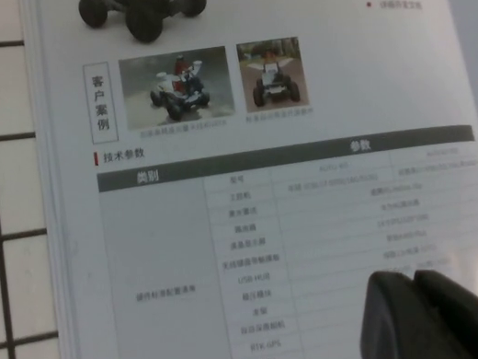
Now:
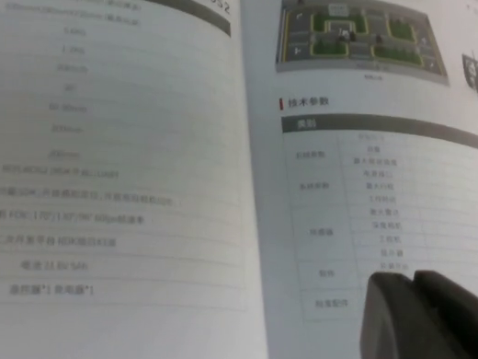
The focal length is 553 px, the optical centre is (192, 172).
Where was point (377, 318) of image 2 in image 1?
on the gripper
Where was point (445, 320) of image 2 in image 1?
on the gripper
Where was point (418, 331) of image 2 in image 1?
on the gripper
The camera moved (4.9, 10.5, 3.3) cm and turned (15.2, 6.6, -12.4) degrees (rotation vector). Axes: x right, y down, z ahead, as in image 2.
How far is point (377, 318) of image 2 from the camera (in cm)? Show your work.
Match in image 1: it moves with the camera, so can't triangulate
Estimated depth ≈ 10.4 cm
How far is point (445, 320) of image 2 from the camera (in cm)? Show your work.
Match in image 1: it moves with the camera, so can't triangulate
Estimated depth ≈ 9.1 cm
